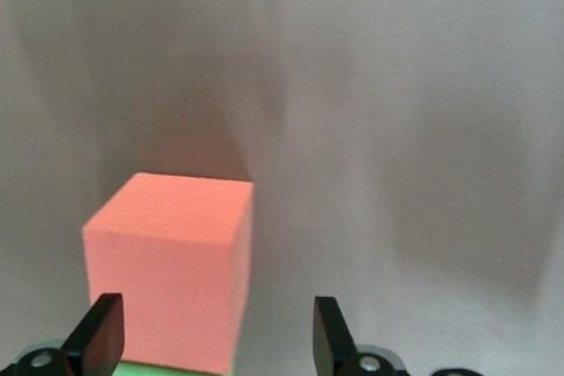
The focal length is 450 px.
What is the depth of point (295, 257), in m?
0.227
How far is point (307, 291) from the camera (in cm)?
23.2
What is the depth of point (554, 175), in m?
0.190
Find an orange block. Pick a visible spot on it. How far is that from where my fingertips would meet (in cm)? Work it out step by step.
Where the fingertips would meet: at (218, 329), depth ≈ 16.4 cm
Orange block: at (166, 243), depth ≈ 16.5 cm
Forward = object depth - fingertip depth = 16.5 - 16.4 = 0.1 cm
Right of the fingertips ≈ -1.9 cm
Down from the fingertips ≈ -3.1 cm
Straight-line distance = √(forward² + right² + down²) = √(0.1² + (-1.9)² + (-3.1)²) = 3.6 cm
